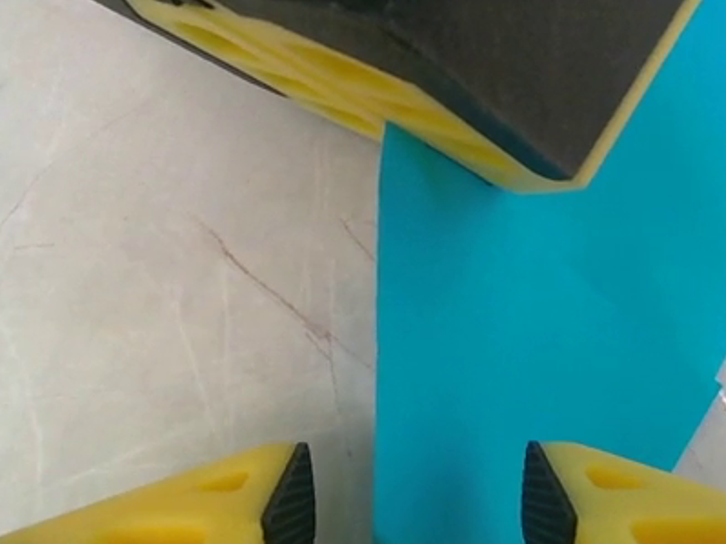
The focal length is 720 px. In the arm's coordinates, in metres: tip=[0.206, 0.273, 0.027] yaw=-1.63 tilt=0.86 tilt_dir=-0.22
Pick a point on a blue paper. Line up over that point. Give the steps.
Blue paper: pixel (581, 315)
Spot straight below the gripper: (397, 482)
Gap right in the picture ≈ 0.031 m
Gap up in the picture ≈ 0.027 m
Picture right, in the arm's axes = (cos(yaw), sin(yaw)) = (cos(-1.63), sin(-1.63)) = (-0.059, -0.998)
Picture up, in the arm's axes = (-sin(yaw), cos(yaw)) = (0.998, -0.059)
Move = gap right × picture right + gap up × picture up = 0.031 × (-0.059, -0.998) + 0.027 × (0.998, -0.059) = (0.025, -0.033) m
New position = tip + move = (0.206, 0.273) + (0.025, -0.033) = (0.231, 0.240) m
Length of the move = √(0.025² + (-0.033)²) = 0.041 m
Already lined up (within 0.02 m)? 0.041 ≥ 0.02, so no
